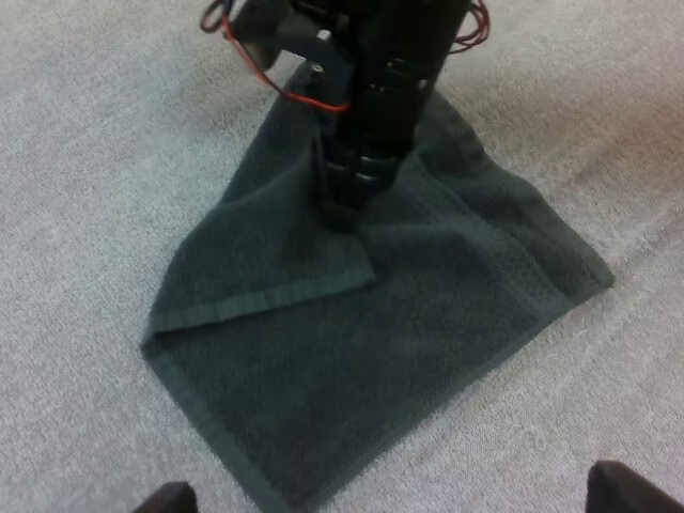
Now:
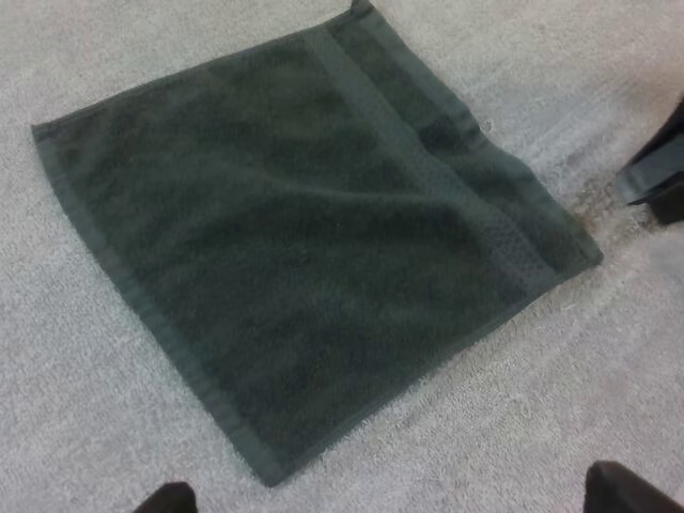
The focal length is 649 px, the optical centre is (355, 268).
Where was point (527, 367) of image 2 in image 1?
[540, 396]
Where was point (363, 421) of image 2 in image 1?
[376, 459]
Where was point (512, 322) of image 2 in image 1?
[524, 350]
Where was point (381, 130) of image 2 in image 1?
hidden
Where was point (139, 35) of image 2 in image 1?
[133, 58]
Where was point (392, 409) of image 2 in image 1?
[405, 446]
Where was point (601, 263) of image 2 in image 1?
[612, 285]
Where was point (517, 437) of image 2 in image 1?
[533, 470]
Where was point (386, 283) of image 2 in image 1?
[394, 313]
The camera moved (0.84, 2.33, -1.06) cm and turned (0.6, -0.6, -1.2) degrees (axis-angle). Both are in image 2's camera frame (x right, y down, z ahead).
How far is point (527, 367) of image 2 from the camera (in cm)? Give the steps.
Same point in image 1: (540, 396)
Lens distortion: small
Without the rotation = (540, 396) rotated by (-0.6, 0.6, 1.2) degrees = (545, 407)
Shift in y = 407 - 367 = 40 px
Pixels from centre = 407 - 268 = 139 px
Depth = (focal length * move down - pixels from centre * move ahead) / shift = (649 * 2.33 - 139 * (-1.06)) / 40 = (1512.17 - (-147.34)) / 40 = 1659.51 / 40 = 41.5 cm
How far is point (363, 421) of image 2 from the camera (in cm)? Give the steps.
Same point in image 1: (376, 459)
Lens distortion: small
Without the rotation = (376, 459) rotated by (-0.6, 0.6, 1.2) degrees = (379, 467)
Shift in y = 467 - 421 = 46 px
Pixels from centre = 467 - 268 = 199 px
Depth = (focal length * move down - pixels from centre * move ahead) / shift = (649 * 2.33 - 199 * (-1.06)) / 46 = (1512.17 - (-210.94)) / 46 = 1723.11 / 46 = 37.5 cm
